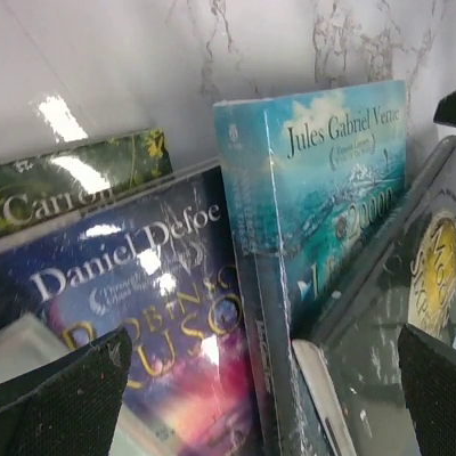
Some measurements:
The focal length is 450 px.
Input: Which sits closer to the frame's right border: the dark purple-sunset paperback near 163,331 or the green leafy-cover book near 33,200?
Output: the dark purple-sunset paperback
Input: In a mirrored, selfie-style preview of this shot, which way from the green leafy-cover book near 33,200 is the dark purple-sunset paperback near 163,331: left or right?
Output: left
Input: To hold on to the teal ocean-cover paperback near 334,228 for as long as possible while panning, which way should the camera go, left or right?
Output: right
